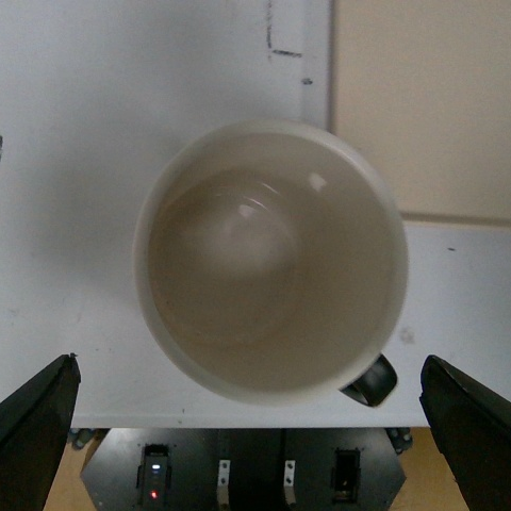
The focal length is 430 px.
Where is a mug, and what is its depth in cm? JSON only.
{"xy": [270, 244], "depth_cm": 22.2}
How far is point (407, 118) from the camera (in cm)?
23.9
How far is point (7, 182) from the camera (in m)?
0.21
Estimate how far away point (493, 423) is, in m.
0.08
